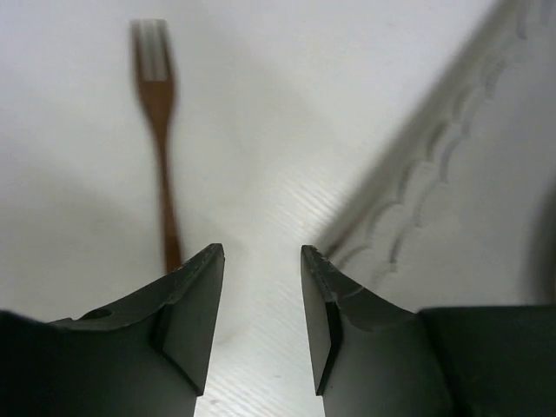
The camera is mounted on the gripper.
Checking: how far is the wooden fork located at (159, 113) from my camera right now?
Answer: About 20.1 centimeters.
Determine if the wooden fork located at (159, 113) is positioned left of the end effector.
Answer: Yes.
